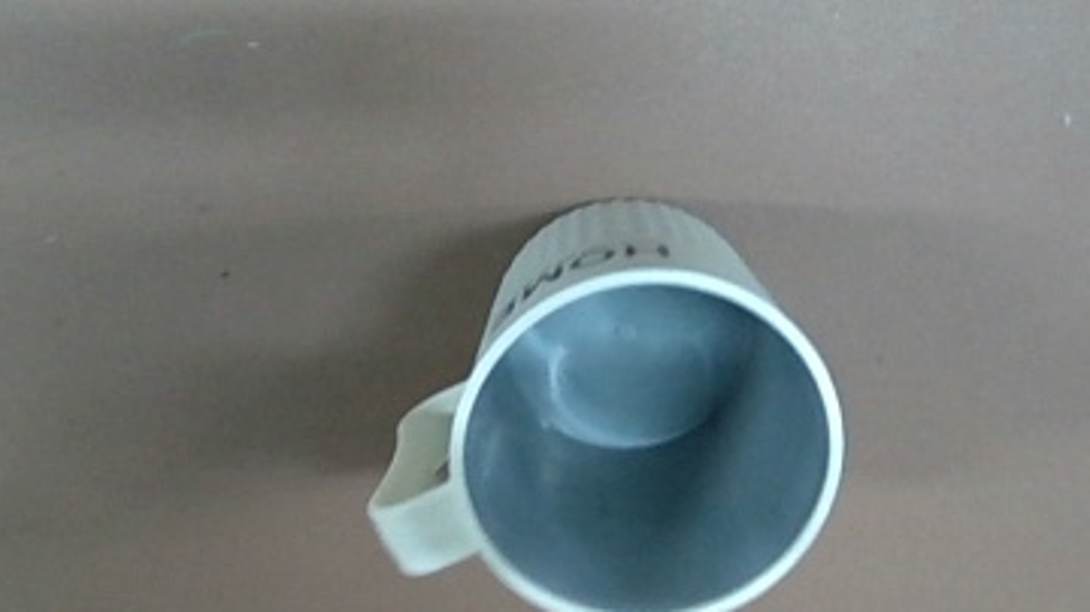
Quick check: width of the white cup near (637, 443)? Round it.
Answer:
8 cm
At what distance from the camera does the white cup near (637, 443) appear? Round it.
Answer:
35 cm
